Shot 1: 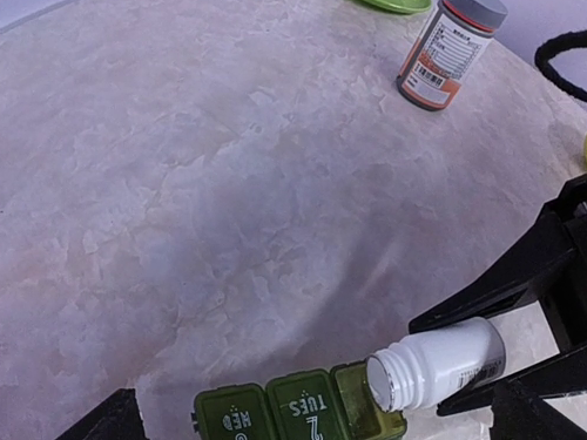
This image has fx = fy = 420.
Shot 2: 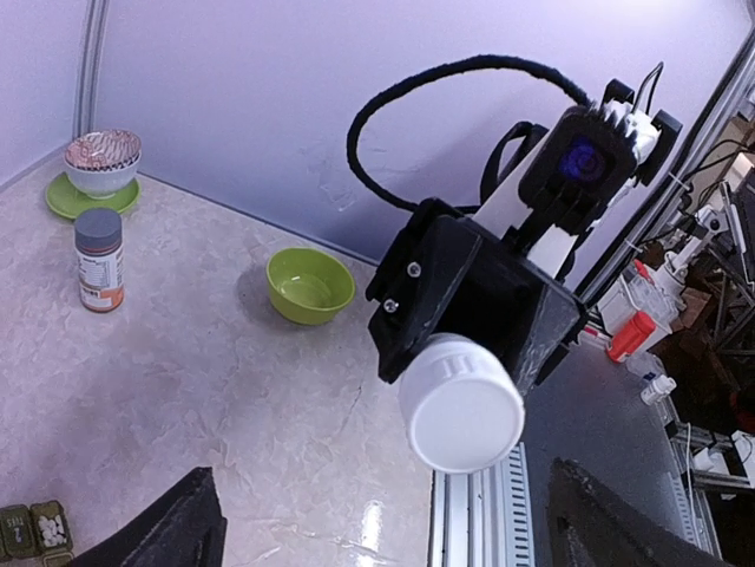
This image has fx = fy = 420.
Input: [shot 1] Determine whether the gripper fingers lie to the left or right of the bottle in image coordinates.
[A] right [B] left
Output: B
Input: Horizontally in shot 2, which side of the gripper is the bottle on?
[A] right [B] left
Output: B
